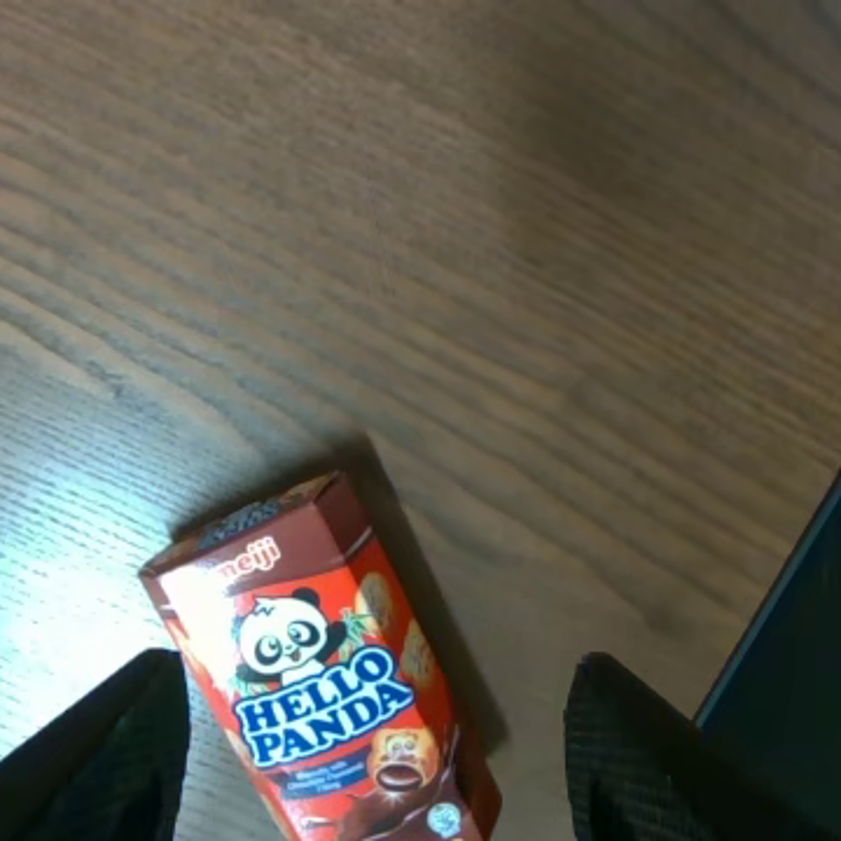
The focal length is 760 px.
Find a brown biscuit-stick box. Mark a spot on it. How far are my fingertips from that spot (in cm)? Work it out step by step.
Where the fingertips would meet: at (364, 691), depth ≈ 9.5 cm
Brown biscuit-stick box: at (276, 592), depth ≈ 24.5 cm
Forward = object depth − fingertip depth = 24.5 − 9.5 = 15.0 cm
Right of the fingertips ≈ -3.0 cm
Down from the fingertips ≈ 2.1 cm
Straight-line distance = √(forward² + right² + down²) = √(15.0² + (-3.0)² + 2.1²) = 15.4 cm
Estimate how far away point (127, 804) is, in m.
0.078
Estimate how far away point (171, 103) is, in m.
0.259
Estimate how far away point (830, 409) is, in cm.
28.9
